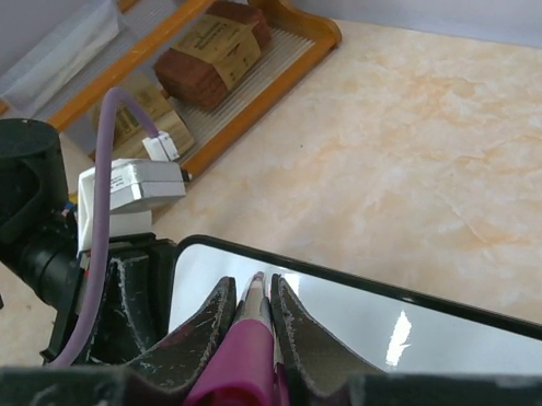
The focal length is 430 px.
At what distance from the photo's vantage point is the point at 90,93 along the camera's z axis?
1.529ft

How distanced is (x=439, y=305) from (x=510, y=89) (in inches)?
15.33

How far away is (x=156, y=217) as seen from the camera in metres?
0.556

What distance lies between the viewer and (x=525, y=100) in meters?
0.463

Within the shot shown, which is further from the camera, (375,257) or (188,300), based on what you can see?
(375,257)

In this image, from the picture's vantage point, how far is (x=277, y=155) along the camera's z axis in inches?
21.37

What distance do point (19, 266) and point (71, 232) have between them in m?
0.045

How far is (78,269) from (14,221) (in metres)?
0.066

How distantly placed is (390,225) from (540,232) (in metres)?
0.131

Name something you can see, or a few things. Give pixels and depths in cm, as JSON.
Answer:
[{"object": "pink marker", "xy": [245, 379], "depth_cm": 6.5}]

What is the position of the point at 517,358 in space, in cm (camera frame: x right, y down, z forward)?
(9.8, 6.2, 16.7)

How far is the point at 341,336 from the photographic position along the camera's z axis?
0.209m

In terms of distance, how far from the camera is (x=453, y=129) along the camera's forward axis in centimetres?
47.3

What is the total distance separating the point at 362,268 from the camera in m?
0.417

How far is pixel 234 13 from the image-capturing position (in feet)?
2.030

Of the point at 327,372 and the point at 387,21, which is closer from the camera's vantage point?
the point at 327,372

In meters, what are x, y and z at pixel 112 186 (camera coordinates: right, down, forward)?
(-0.092, -0.009, 0.249)

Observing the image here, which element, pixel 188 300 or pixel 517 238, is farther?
pixel 517 238
